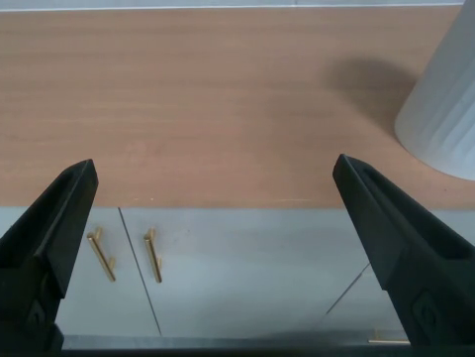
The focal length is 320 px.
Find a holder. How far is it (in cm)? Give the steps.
Location: (461, 99)
Opposite edges: (452, 24), (452, 175)
Size in the image = 175 - 24 = 151 px
True size ≈ 18.8 cm
Depth = focal length · true size / size in the image = 320 · 18.8 / 151 = 39.8 cm
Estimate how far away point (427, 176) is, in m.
0.438
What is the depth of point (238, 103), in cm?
53.8
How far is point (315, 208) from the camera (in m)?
0.410
